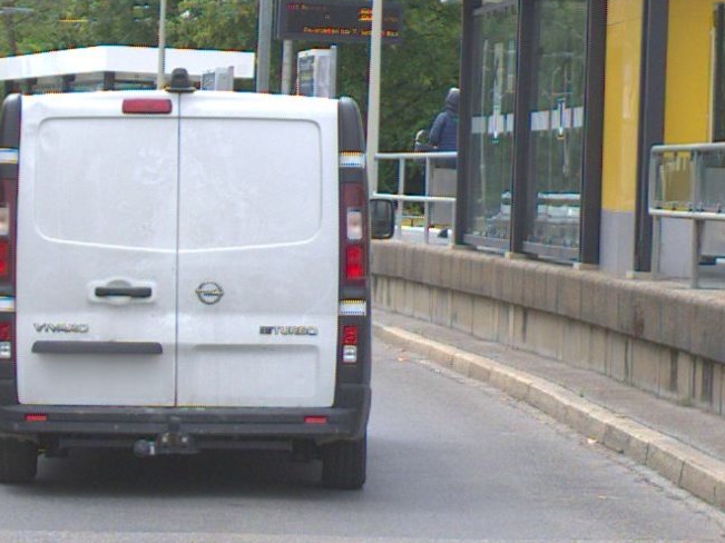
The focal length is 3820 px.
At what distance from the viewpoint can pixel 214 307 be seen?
17.5 meters

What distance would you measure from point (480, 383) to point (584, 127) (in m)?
2.87

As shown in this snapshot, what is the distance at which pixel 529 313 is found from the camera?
32696mm

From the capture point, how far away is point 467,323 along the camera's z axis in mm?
36018

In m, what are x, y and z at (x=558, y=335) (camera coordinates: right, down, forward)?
(1.59, 0.52, 31.05)

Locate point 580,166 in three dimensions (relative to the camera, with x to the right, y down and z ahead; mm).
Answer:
(1766, -848, 30998)

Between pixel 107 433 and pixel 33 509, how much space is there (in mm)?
486

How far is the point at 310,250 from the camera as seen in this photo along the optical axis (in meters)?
17.5

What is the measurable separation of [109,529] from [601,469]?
4645mm

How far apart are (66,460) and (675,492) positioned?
305 centimetres

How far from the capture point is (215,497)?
18.3 metres

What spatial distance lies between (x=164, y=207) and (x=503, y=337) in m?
16.2

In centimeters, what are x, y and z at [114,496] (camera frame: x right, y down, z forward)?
(-119, 107, 1825)

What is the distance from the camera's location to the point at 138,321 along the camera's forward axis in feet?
57.5

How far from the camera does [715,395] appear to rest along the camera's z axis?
23543 millimetres

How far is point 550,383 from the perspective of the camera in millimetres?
26918

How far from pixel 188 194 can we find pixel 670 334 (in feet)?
25.1

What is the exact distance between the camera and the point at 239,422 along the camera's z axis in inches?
688
